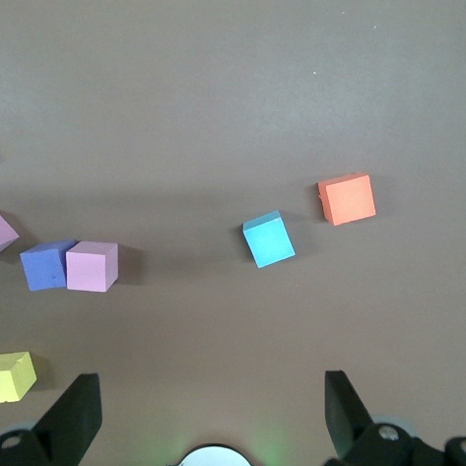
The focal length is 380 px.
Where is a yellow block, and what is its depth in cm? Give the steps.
Pixel: (5, 378)
Opposite edges: (2, 354), (7, 401)
Size in the image = sqrt((7 - 2)**2 + (401 - 354)**2) = 47 px
Physical size ~ 8.3 cm
Distance from the camera = focal length * physical size / size in the image = 380 * 8.3 / 47 = 67.1 cm
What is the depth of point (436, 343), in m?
0.643
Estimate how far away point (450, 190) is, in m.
0.580
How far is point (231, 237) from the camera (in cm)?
60.9
